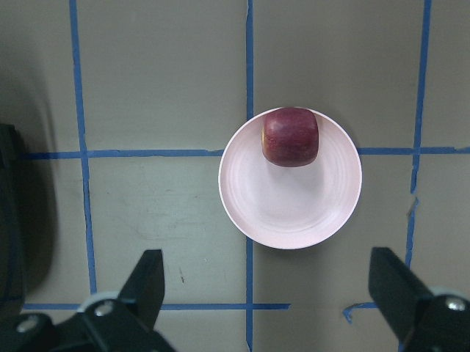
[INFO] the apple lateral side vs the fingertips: right
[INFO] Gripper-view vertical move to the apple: up
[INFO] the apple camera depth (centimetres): 41.2
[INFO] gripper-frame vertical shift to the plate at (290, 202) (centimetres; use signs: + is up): -7.1
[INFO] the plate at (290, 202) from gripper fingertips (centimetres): 34.5
